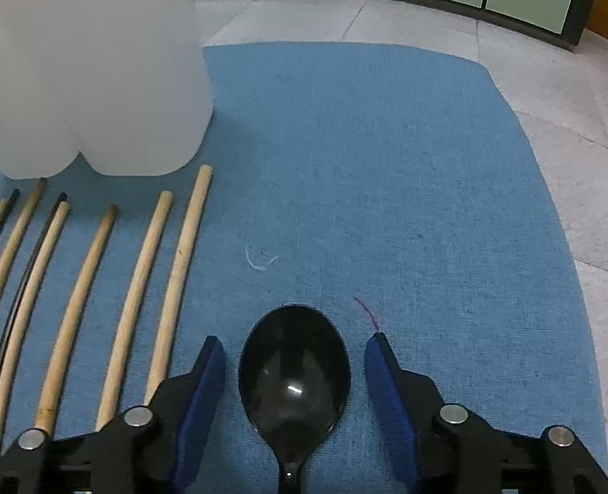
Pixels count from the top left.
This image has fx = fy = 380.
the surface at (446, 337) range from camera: 5 inches
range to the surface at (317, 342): 4 inches
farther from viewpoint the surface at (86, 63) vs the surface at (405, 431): the surface at (86, 63)
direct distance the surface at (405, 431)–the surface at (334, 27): 58 inches
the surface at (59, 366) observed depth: 5 inches
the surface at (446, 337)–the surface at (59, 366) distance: 6 inches
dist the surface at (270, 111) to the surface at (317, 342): 5 inches
